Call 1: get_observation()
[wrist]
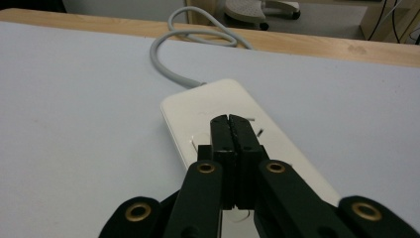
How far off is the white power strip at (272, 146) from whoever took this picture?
The white power strip at (272, 146) sits about 0.139 m away.
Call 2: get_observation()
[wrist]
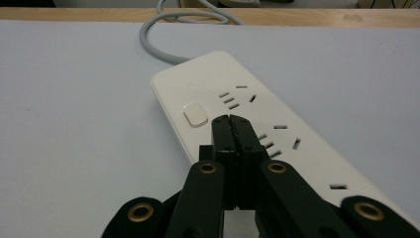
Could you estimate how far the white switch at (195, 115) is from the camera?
It's about 0.136 m away.
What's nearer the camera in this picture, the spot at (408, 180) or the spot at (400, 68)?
It's the spot at (408, 180).
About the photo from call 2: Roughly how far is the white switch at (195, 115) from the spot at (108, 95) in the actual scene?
0.112 m
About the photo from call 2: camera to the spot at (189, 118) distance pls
It's 0.135 m away.
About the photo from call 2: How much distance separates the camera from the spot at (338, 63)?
Somewhere near 0.201 m.
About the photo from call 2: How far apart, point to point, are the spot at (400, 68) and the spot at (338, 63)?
Somewhere around 0.050 m.
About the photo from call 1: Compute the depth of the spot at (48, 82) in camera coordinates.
Around 0.245 m.
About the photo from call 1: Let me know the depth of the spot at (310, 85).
Roughly 0.222 m.
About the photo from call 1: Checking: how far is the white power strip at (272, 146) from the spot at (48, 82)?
Looks like 0.256 m.
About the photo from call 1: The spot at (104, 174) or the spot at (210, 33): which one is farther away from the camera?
It's the spot at (210, 33).
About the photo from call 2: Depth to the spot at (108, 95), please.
It's 0.204 m away.
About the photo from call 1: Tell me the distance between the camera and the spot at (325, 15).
Close to 1.704 m.
